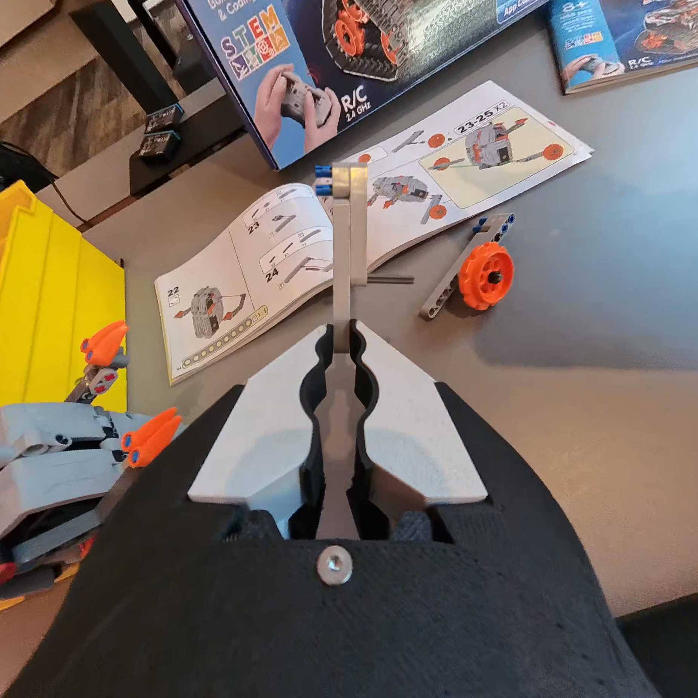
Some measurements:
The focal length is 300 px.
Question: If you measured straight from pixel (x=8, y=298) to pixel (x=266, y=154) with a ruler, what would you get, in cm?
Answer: Around 22.0 centimetres.

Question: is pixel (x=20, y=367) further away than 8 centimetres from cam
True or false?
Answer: True.

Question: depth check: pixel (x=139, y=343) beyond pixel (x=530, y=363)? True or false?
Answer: True.

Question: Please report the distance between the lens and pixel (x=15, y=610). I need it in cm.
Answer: Around 21.6 centimetres.

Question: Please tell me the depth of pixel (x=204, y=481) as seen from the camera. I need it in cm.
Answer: Around 6.7 centimetres.

